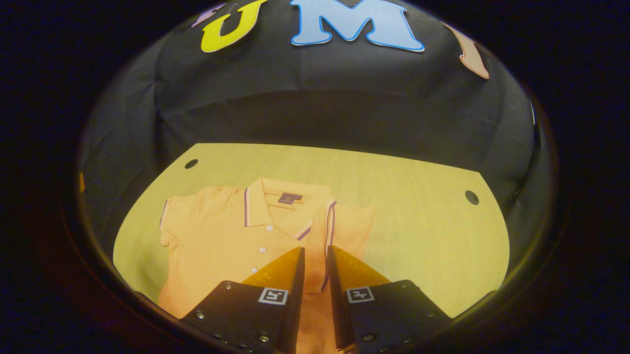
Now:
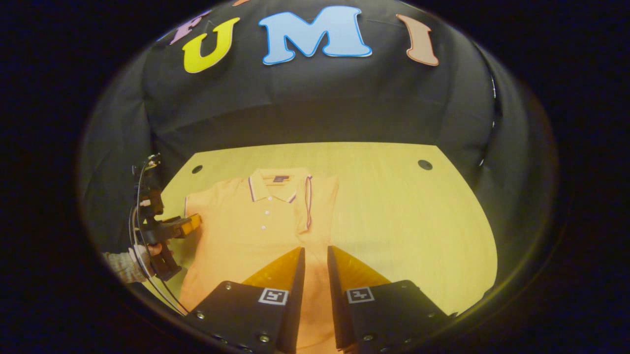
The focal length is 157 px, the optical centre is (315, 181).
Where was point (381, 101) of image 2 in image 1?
[432, 108]
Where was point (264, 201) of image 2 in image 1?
[261, 230]
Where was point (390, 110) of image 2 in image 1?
[440, 122]
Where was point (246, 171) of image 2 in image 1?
[246, 176]
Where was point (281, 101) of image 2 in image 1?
[306, 90]
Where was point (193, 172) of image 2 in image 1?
[186, 166]
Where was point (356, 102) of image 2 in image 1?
[403, 104]
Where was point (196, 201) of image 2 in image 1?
[177, 208]
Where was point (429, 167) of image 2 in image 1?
[476, 201]
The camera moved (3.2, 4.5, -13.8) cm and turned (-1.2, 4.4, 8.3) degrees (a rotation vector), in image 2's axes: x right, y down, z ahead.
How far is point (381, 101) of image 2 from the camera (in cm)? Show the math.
Match in image 1: (432, 108)
Lens distortion: too large to triangulate
Estimated depth ≈ 45.3 cm
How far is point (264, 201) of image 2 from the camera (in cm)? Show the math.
Match in image 1: (261, 230)
Lens distortion: too large to triangulate
Estimated depth ≈ 37.5 cm
